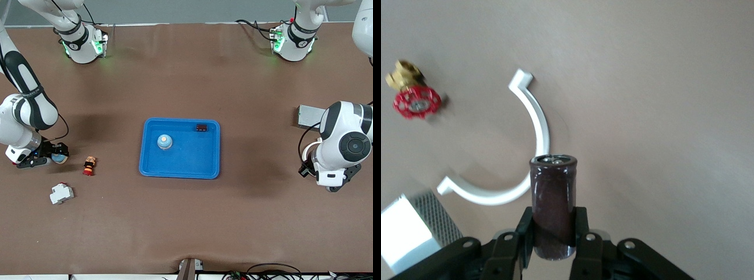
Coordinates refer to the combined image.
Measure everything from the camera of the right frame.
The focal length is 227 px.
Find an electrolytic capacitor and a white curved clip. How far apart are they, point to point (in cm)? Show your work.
Electrolytic capacitor: pixel (553, 199), depth: about 13.1 cm
White curved clip: pixel (538, 129), depth: about 25.9 cm
Difference in the image plane: about 5.5 cm
Depth difference = 25.9 - 13.1 = 12.8 cm
Distance = sqrt(difference in the image plane^2 + depth difference^2) = sqrt(5.5^2 + 12.8^2) = 13.9 cm
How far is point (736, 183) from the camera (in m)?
0.245
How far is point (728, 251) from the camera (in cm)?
25.8
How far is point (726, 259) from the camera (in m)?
0.259
